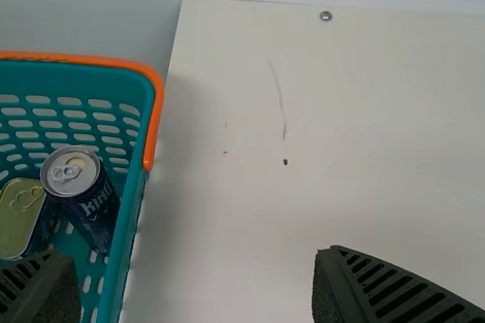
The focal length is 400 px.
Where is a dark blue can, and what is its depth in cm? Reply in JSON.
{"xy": [74, 180], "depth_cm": 36.1}
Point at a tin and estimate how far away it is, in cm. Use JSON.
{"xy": [24, 216], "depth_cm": 45.3}
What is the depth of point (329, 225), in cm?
35.7
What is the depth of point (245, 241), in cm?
35.1
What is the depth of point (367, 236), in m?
0.353
